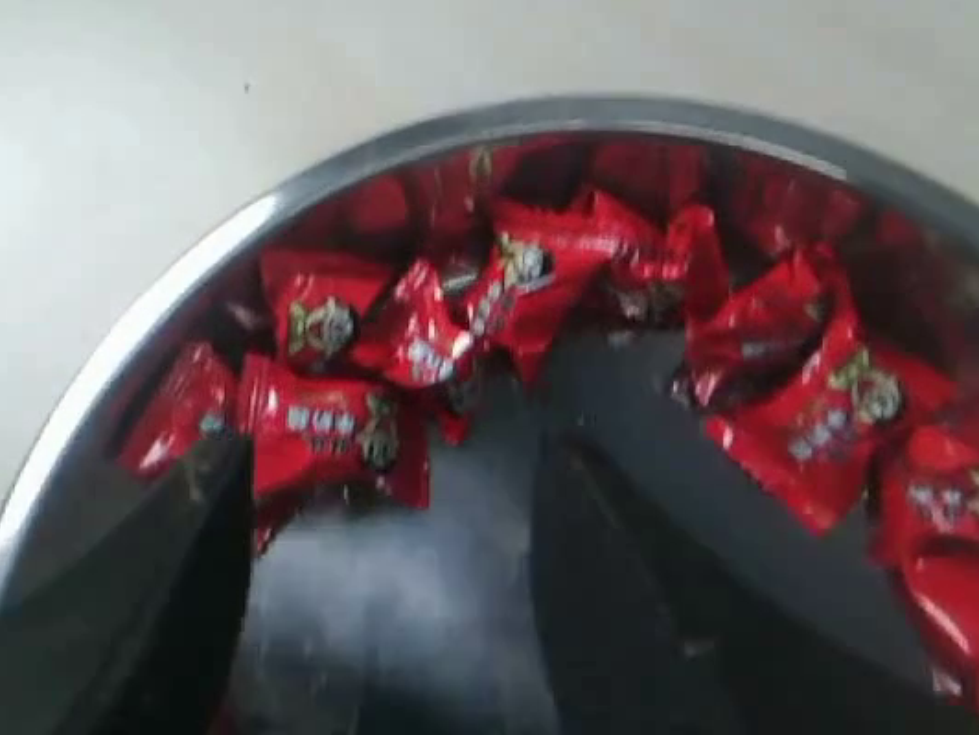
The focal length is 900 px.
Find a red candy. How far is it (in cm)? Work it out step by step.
Pixel: (190, 408)
Edges: (145, 478), (220, 363)
Apparent size = sqrt((220 - 145)^2 + (478 - 363)^2) = 137 px
Actual size: about 2.8 cm
Distance = focal length * actual size / apparent size = 900 * 2.8 / 137 = 18.4 cm
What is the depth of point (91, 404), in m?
0.18
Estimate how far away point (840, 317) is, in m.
0.19
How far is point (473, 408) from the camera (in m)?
0.20
